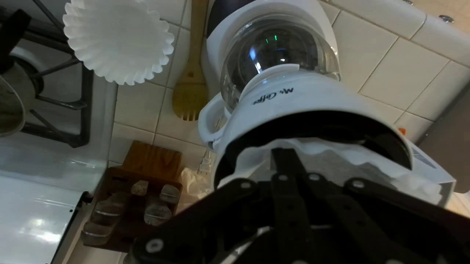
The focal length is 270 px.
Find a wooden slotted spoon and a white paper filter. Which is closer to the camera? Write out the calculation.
Wooden slotted spoon: pixel (191, 87), depth ≈ 48.8 cm
White paper filter: pixel (341, 161), depth ≈ 15.6 cm
Depths: 15.6 < 48.8
Closer to the camera: white paper filter
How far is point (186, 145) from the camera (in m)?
0.584
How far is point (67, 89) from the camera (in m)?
0.499
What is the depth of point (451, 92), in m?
0.525
